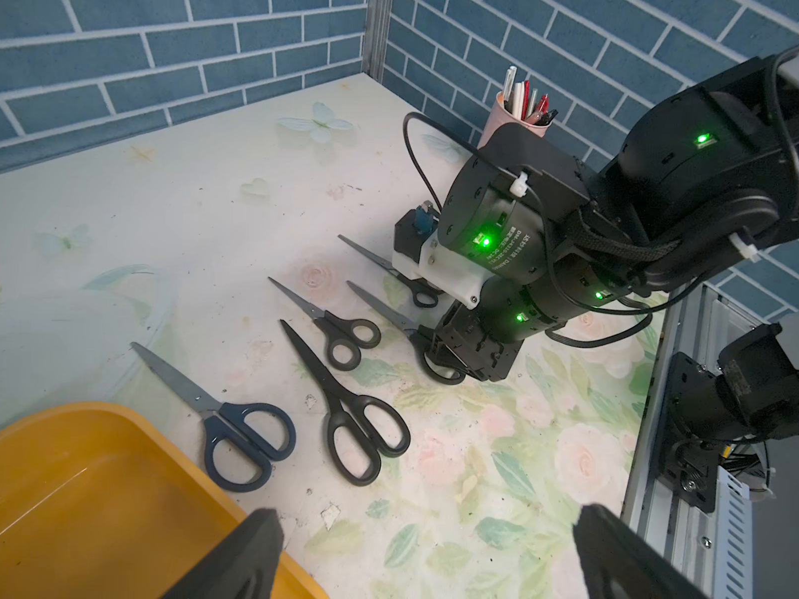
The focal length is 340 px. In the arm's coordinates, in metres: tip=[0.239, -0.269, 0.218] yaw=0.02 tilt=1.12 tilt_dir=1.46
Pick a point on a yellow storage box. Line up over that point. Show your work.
Yellow storage box: pixel (87, 492)
Going straight down, the gripper lands at: (354, 553)
Gap right in the picture ≈ -0.188 m
Gap up in the picture ≈ 0.030 m
Picture right, in the arm's axes = (cos(yaw), sin(yaw)) = (cos(0.02), sin(0.02)) = (1.000, 0.020)
Picture up, in the arm's axes = (-sin(yaw), cos(yaw)) = (-0.020, 1.000)
Move = gap right · picture right + gap up · picture up = -0.188 · (1.000, 0.020) + 0.030 · (-0.020, 1.000) = (-0.189, 0.026) m
Target = tip + move = (0.239, -0.269) + (-0.189, 0.026) = (0.050, -0.243) m
Distance to move = √((-0.189)² + 0.026²) = 0.191 m
Already lined up (within 0.02 m)? 0.191 ≥ 0.02, so no
